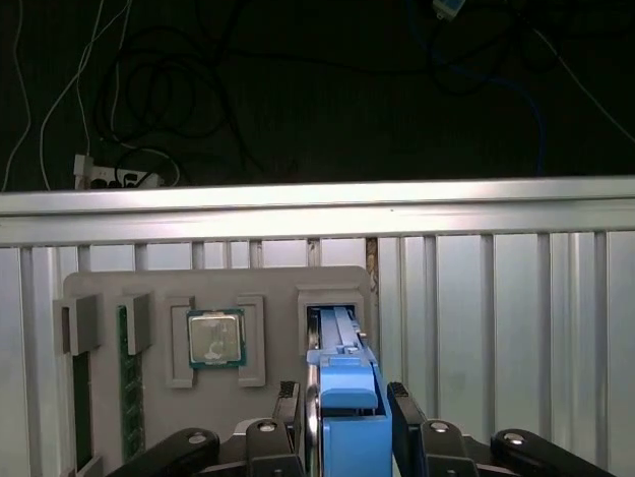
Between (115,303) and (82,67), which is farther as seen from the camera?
(82,67)

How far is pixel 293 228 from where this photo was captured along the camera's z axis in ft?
0.907

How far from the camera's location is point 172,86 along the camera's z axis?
1104mm

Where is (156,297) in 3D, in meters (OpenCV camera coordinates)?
(-0.106, 0.039, 0.265)

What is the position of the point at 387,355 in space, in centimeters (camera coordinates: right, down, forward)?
(4.9, 8.1, 27.7)

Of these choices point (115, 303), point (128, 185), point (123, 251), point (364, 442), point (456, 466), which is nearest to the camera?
point (456, 466)

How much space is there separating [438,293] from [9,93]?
1.338m

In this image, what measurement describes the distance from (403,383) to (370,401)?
0.552ft

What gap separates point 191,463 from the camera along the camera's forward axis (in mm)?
95

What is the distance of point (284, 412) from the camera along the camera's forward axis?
0.392 ft

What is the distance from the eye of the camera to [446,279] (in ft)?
0.909

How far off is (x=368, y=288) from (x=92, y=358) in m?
0.192

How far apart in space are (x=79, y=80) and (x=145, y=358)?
1129 millimetres

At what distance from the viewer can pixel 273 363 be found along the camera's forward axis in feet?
0.878

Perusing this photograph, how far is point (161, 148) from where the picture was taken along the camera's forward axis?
1.105m

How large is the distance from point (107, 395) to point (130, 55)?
1.102 m

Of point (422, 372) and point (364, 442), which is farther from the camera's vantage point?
point (422, 372)

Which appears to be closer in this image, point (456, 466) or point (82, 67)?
point (456, 466)

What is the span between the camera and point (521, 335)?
0.277 metres

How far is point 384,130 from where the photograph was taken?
110.3cm

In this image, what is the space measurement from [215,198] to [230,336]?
0.093m

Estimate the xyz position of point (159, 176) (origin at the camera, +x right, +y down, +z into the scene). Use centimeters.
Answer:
(-43.6, -17.0, 110.4)

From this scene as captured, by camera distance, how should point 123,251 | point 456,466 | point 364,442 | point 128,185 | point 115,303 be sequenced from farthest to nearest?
point 128,185
point 123,251
point 115,303
point 364,442
point 456,466
